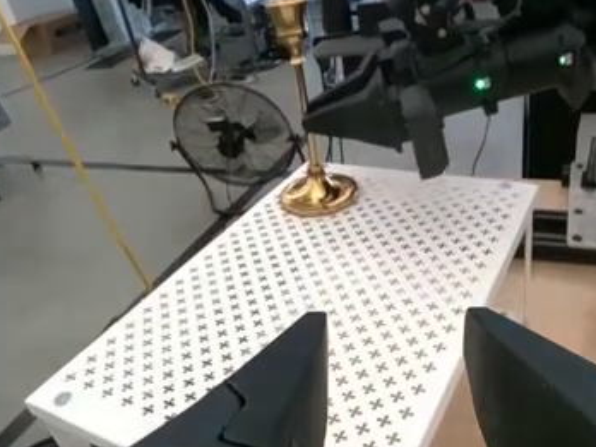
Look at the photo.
What is the depth value of the spot at <579, 53>, in centimetres?

37.3

The spot at <542, 0> is less than 30 centimeters from camera, true?

No.

Report the point-to-point distance between the spot at <579, 53> and the spot at <202, 240>. In centimetres, please.

211.7

Looking at this photo, what's the depth of the spot at <226, 220>, in centimetres?

251.4

Estimate depth: the spot at <72, 24>. In centimetres, please.

596.9

The spot at <156, 333> is how far from the camera, in centimetres?

34.9

